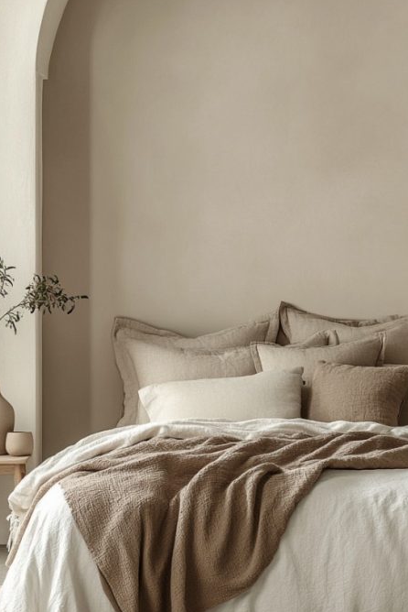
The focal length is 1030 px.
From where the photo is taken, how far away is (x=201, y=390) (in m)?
4.61

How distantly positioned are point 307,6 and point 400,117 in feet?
2.47

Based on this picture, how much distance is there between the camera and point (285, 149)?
211 inches

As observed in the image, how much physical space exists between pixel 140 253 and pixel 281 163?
0.87 meters

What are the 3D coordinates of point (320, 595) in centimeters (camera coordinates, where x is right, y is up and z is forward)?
(35, -86, 314)

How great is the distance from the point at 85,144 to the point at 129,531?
2.68 m

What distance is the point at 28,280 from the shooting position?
4.92m

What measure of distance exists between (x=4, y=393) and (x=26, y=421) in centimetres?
17

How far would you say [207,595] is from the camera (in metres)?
3.15

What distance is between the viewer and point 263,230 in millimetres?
5372

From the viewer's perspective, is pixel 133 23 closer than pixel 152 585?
No

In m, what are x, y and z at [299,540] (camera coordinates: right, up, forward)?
(0.29, -0.71, 3.19)

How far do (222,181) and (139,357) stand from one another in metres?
1.04

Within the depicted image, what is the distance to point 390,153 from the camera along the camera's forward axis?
5348 mm

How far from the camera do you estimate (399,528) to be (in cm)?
318

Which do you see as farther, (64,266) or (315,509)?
(64,266)

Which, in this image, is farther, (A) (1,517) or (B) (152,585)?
(A) (1,517)

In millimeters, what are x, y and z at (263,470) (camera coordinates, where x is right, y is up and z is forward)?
(190, -528, 3361)

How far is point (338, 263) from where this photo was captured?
5.36m

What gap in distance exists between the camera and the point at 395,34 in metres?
5.33

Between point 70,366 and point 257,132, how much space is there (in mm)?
1555
